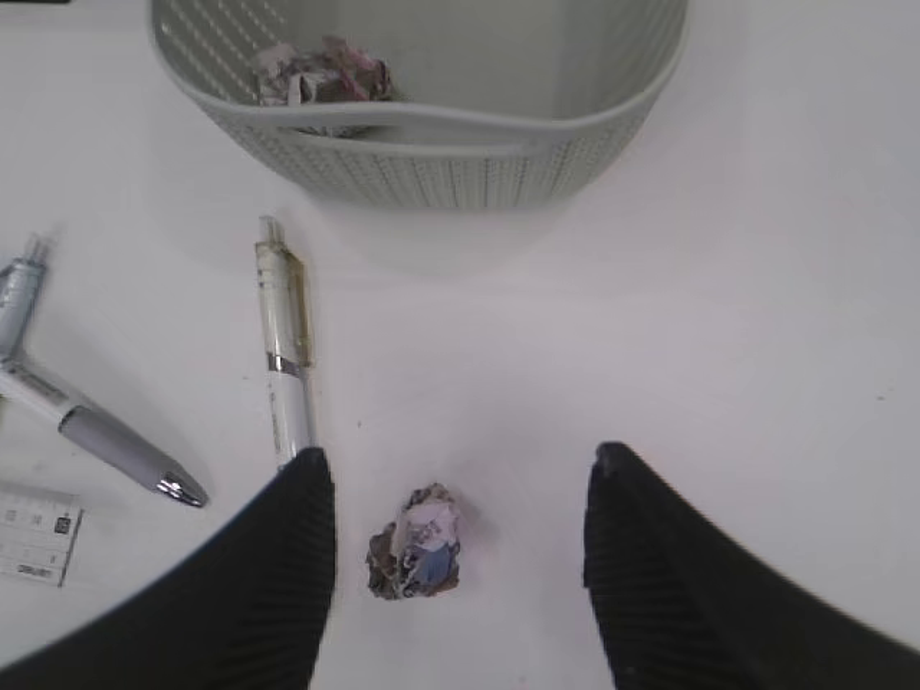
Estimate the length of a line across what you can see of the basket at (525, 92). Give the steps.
Real size ≈ 12.1 cm
Opposite edges: (197, 104), (653, 104)
Size in the image = 653 − 197 = 456 px
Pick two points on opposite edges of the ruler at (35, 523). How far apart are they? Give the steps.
Real size ≈ 3.3 cm
Opposite edges: (25, 578), (42, 489)
Size in the image = √((42 − 25)² + (578 − 489)²) = 91 px
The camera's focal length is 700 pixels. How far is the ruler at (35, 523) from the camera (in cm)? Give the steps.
Depth = focal length × real size / size in the image = 700 × 3.3 / 91 = 25.4 cm
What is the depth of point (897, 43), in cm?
28.2
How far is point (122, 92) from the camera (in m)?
0.29
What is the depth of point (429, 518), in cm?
21.4
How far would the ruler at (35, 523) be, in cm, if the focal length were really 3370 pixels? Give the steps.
Depth = focal length × real size / size in the image = 3370 × 3.3 / 91 = 122.2 cm
